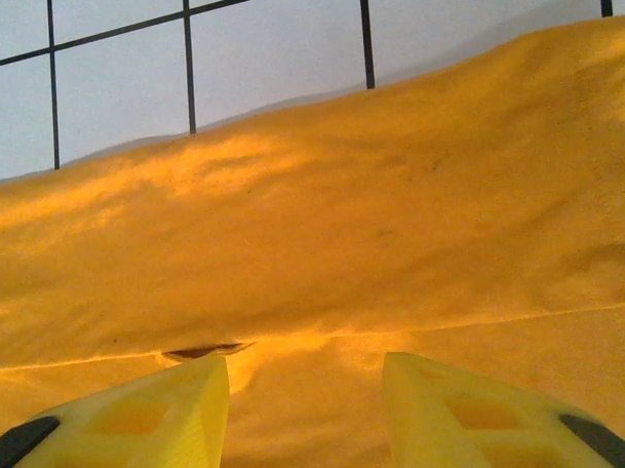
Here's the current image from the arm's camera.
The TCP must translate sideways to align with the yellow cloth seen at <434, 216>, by 61 millimeters right.
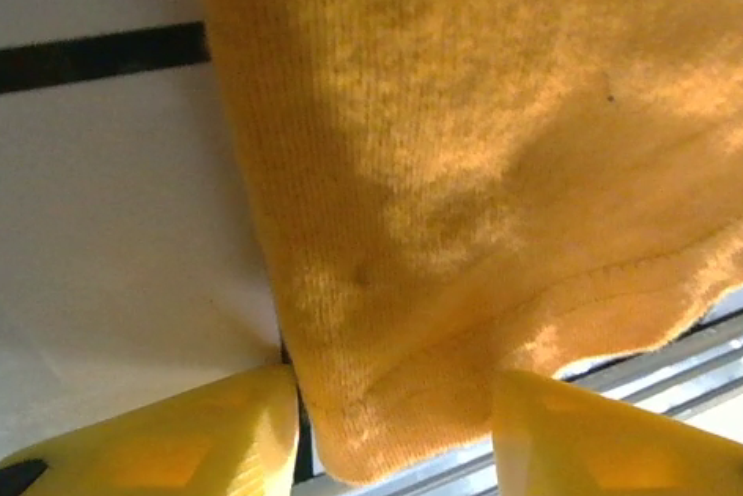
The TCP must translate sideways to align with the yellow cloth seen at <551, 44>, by 17 millimeters right.
